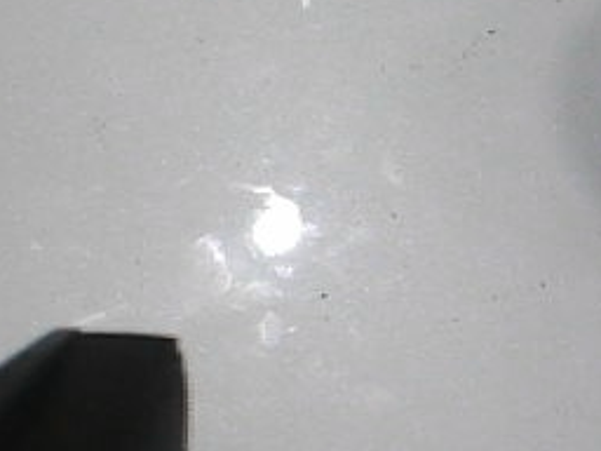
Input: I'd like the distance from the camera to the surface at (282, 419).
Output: around 35.8 centimetres
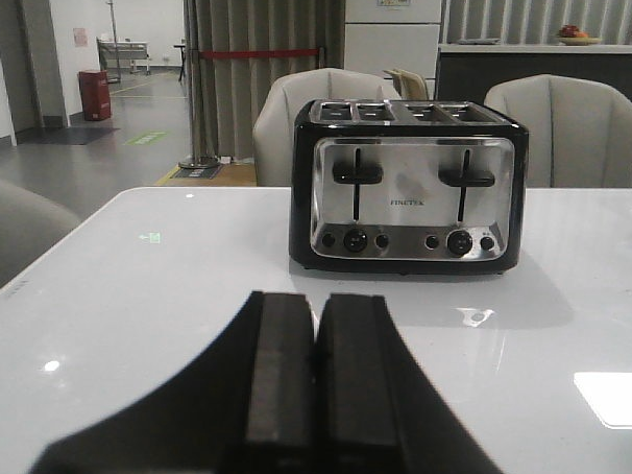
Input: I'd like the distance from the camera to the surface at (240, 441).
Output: around 6.9 centimetres
